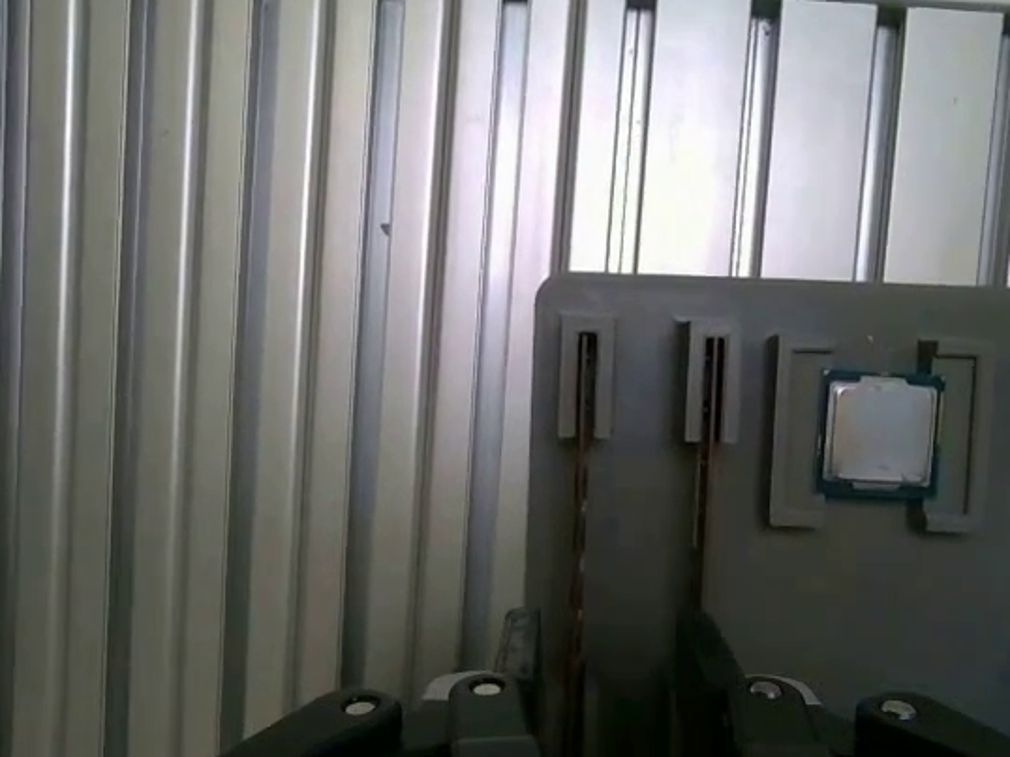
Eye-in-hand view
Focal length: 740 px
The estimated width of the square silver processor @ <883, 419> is 3 cm.
